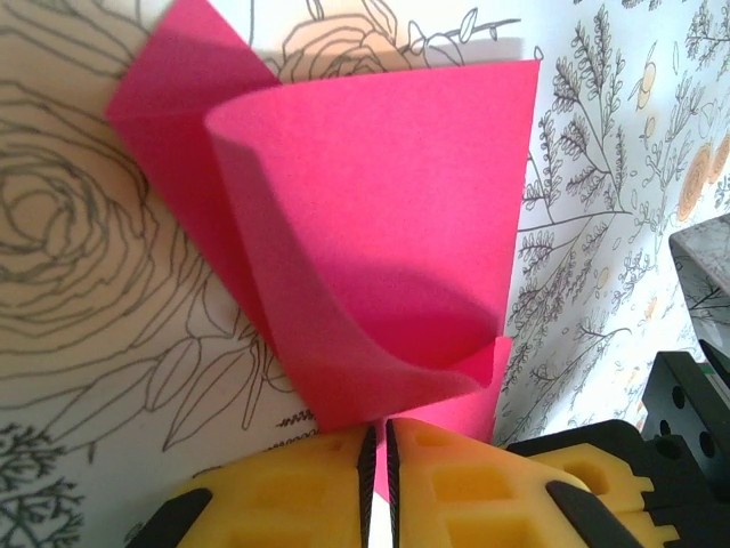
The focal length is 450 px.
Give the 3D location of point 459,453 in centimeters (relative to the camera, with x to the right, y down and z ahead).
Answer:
(1.5, 2.9, 7.2)

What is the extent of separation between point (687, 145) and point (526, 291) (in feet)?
0.410

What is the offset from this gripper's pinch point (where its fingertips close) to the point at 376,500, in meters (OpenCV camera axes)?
(0.000, 0.021, 0.014)

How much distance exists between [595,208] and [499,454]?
10.1cm

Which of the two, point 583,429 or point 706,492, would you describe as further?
point 583,429

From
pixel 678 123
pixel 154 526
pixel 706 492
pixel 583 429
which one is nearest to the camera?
pixel 154 526

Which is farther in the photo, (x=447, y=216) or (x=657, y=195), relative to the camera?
(x=657, y=195)

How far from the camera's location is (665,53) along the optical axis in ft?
0.461

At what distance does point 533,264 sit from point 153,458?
0.102 m

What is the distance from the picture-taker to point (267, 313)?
6.7 centimetres

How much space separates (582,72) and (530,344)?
79mm

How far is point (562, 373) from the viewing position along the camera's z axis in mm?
171

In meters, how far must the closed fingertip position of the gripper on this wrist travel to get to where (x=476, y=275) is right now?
0.041

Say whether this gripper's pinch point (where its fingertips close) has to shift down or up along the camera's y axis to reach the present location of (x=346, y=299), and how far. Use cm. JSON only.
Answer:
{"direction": "up", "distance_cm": 3.0}

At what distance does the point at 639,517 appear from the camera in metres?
0.106

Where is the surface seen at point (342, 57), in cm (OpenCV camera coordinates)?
(-0.4, -3.1, 6.3)

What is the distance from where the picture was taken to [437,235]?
86 mm

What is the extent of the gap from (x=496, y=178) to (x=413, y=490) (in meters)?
0.062

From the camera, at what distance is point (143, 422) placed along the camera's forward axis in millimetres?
60

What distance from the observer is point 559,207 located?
0.406ft

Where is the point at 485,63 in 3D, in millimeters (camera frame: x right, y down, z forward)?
(22, -40, 84)

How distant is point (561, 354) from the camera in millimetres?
163

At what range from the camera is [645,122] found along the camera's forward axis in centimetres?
14.7

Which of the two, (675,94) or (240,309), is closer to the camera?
(240,309)

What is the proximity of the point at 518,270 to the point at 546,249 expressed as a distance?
0.049 feet

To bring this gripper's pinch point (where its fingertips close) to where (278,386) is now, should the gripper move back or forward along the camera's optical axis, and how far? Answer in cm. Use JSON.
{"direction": "back", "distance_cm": 1.9}

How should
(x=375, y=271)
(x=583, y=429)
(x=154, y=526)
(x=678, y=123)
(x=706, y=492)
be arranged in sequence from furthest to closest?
1. (x=678, y=123)
2. (x=583, y=429)
3. (x=706, y=492)
4. (x=375, y=271)
5. (x=154, y=526)
